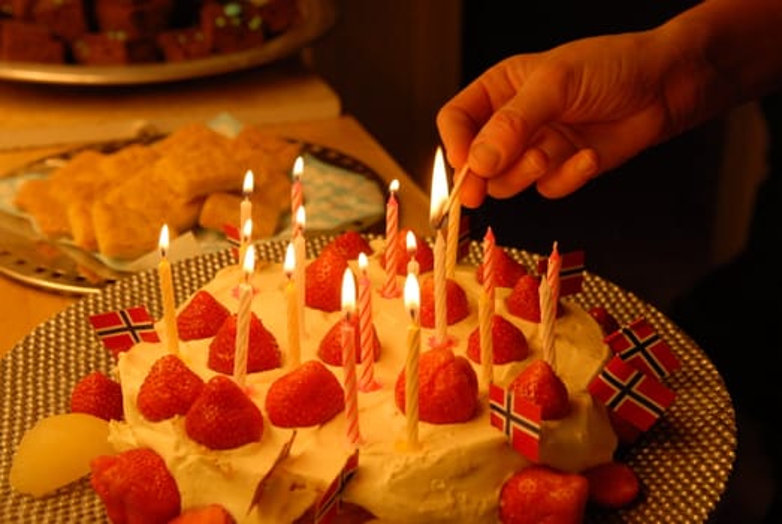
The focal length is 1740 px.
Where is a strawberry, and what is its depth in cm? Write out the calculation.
Position in the image: (443, 388)
Endpoints: (402, 370), (476, 406)
Span in the image = √((476 − 402)² + (406 − 370)²) = 82 px
Physical span ≈ 3.0 cm
Depth = focal length × physical span / span in the image = 1740 × 3.0 / 82 = 63.7 cm
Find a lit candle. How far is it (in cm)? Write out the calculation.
Position in the image: (440, 243)
Endpoints: (438, 147), (440, 345)
Span in the image = √((440 − 438)² + (345 − 147)²) = 198 px
Physical span ≈ 7.8 cm
Depth = focal length × physical span / span in the image = 1740 × 7.8 / 198 = 68.5 cm
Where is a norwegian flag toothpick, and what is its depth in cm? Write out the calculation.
Position in the image: (631, 393)
Endpoints: (597, 375), (664, 410)
Span in the image = √((664 − 597)² + (410 − 375)²) = 76 px
Physical span ≈ 2.9 cm
Depth = focal length × physical span / span in the image = 1740 × 2.9 / 76 = 66.4 cm
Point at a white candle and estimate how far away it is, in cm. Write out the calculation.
Position in the image: (411, 361)
Endpoints: (411, 273), (411, 448)
Span in the image = 448 − 273 = 175 px
Physical span ≈ 6.2 cm
Depth = focal length × physical span / span in the image = 1740 × 6.2 / 175 = 61.6 cm
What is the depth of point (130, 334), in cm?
70.4
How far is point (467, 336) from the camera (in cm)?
70.4
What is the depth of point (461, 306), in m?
0.715
